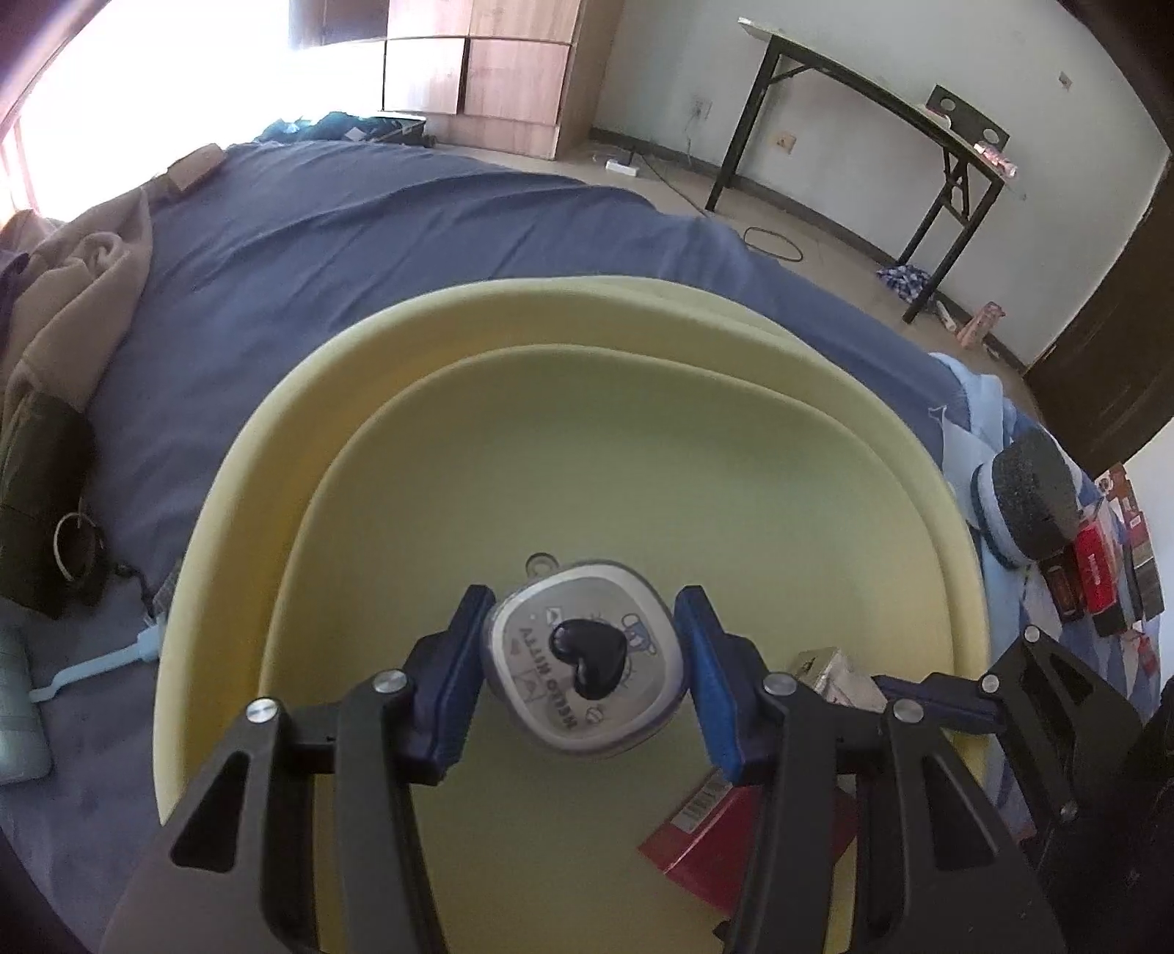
<question>Write the position of the black heart relative to the camera as x, y, z, in centimetres, using the axes x right, y up, z backward.</question>
<answer>(0.1, -3.0, -7.7)</answer>
